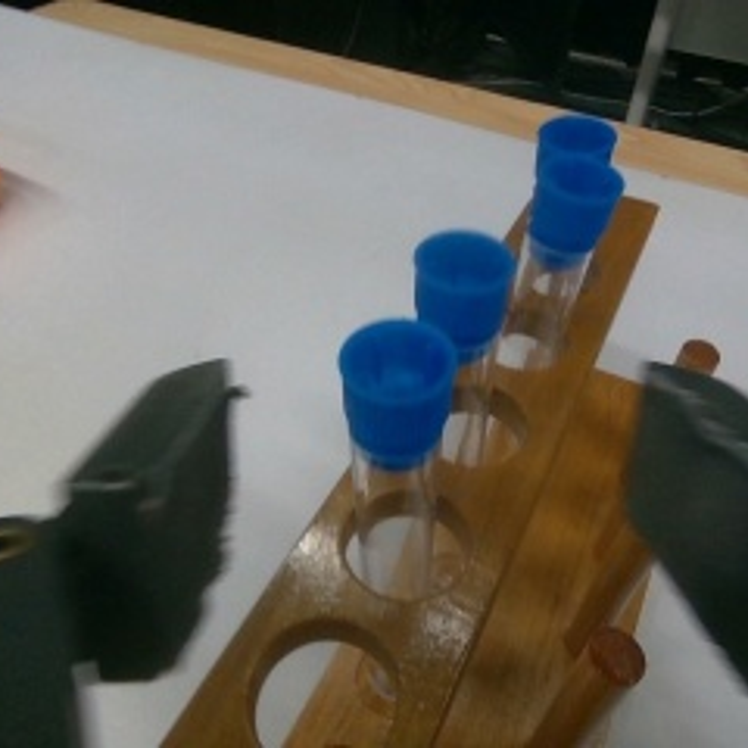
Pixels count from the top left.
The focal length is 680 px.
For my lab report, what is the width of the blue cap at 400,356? Side to side, the width of the blue cap at 400,356 is about 14 mm.
